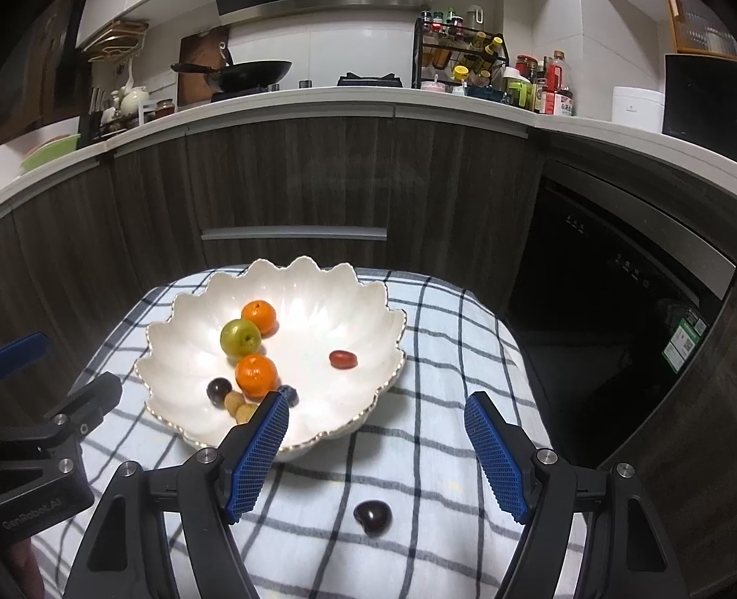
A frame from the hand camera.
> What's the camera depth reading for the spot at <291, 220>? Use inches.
About 31.9 inches
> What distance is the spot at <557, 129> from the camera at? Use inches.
About 19.6 inches
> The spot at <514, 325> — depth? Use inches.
About 33.1 inches
